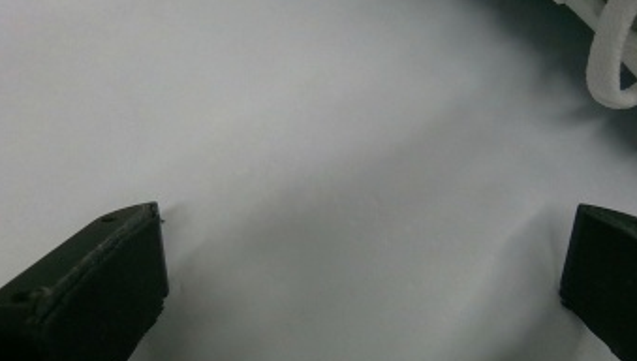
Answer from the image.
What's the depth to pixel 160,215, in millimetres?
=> Pixel 160,215 sits about 102 millimetres away.
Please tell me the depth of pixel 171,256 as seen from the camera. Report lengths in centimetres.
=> Looks like 9.8 centimetres.
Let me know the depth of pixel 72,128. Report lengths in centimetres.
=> Pixel 72,128 sits about 12.4 centimetres away.
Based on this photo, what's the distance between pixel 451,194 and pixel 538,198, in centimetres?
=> Close to 2.4 centimetres.
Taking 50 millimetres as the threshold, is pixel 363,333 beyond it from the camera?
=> yep
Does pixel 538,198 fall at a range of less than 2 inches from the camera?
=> nope
